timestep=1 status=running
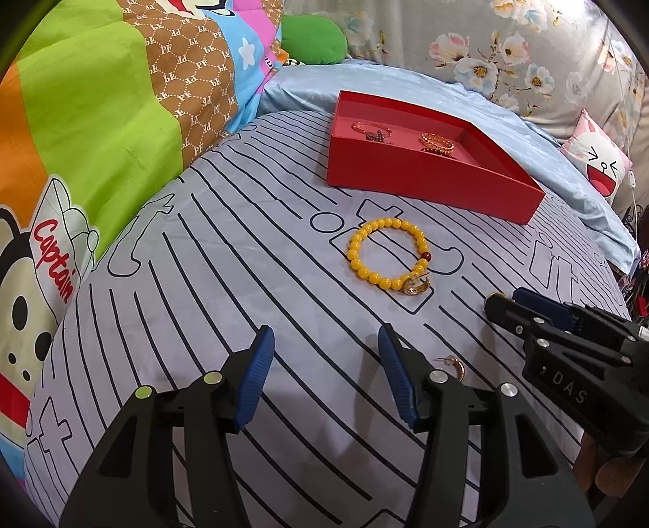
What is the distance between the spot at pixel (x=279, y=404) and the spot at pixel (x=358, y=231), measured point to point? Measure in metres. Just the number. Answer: 0.125
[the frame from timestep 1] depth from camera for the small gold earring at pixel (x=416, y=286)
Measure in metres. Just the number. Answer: 0.154
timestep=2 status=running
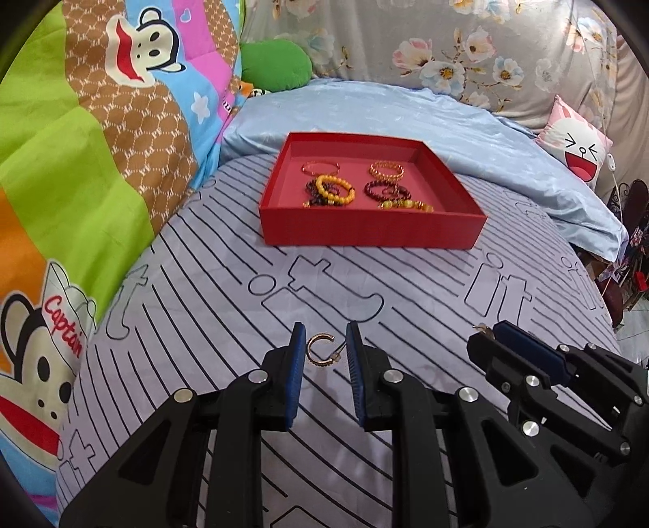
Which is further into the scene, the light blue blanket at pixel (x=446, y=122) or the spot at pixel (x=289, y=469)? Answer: light blue blanket at pixel (x=446, y=122)
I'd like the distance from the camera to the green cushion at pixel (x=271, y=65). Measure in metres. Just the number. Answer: 0.728
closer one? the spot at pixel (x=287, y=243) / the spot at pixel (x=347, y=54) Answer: spot at pixel (x=287, y=243)
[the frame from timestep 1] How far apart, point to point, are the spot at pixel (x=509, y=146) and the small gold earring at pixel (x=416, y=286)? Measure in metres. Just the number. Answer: 0.446
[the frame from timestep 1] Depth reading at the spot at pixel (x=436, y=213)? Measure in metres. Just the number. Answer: 0.209
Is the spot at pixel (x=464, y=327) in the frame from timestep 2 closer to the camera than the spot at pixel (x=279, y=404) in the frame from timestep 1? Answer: nope
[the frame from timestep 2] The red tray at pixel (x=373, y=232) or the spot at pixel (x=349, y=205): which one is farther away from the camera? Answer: spot at pixel (x=349, y=205)
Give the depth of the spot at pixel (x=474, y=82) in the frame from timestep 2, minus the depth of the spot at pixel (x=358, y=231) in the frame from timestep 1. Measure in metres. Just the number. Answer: 0.608
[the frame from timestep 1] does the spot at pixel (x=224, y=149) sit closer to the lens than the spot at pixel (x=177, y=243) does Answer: nope
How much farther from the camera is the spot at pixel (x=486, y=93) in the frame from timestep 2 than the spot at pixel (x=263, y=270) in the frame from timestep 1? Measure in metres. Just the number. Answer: 0.654
